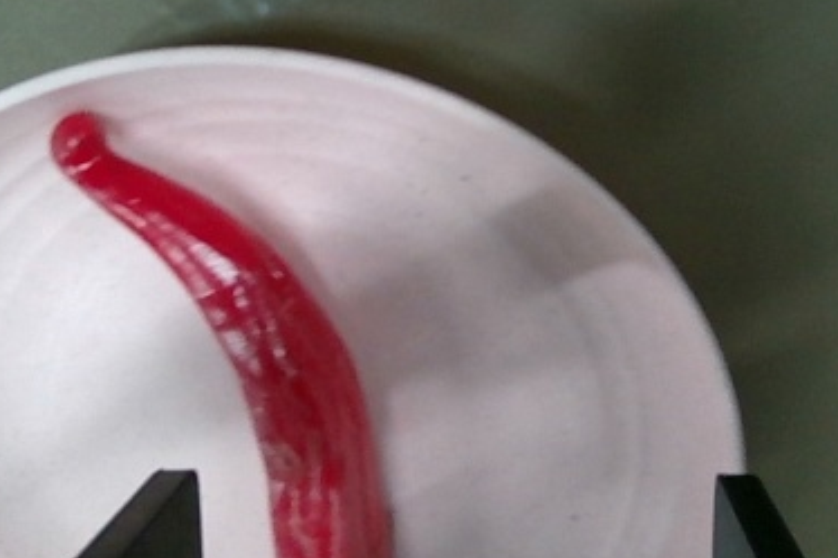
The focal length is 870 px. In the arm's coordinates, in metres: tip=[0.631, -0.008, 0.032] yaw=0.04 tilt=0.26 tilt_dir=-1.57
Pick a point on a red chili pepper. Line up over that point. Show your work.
Red chili pepper: at (292, 361)
Going straight down, the gripper lands at: (471, 381)
Error right in the picture ≈ -0.034 m
Error up in the picture ≈ 0.018 m
Picture right, in the arm's axes = (cos(yaw), sin(yaw)) = (cos(0.04), sin(0.04)) = (0.999, 0.040)
Picture up, in the arm's axes = (-sin(yaw), cos(yaw)) = (-0.040, 0.999)
Move = error right * picture right + error up * picture up = -0.034 * (0.999, 0.040) + 0.018 * (-0.040, 0.999) = (-0.035, 0.017) m
New position = tip + move = (0.631, -0.008) + (-0.035, 0.017) = (0.596, 0.009) m
Distance to move = sqrt((-0.035)^2 + 0.017^2) = 0.039 m
Lined up before moving (within 0.02 m)? 0.039 >= 0.02, so no
